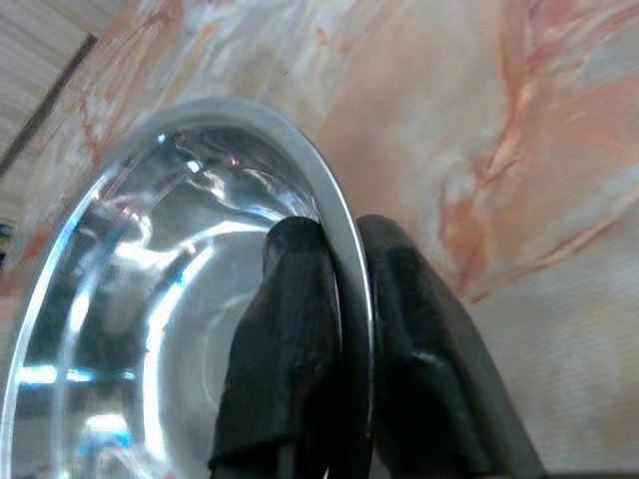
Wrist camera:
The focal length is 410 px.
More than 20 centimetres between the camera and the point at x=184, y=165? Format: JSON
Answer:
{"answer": false}
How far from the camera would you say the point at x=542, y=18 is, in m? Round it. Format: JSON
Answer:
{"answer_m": 0.12}
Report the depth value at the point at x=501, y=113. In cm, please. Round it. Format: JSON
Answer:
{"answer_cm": 12}
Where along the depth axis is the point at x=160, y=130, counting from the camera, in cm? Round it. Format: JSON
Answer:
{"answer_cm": 14}
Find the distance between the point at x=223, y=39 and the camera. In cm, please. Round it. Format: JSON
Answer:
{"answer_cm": 29}
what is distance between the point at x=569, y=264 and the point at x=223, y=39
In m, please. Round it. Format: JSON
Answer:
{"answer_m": 0.28}
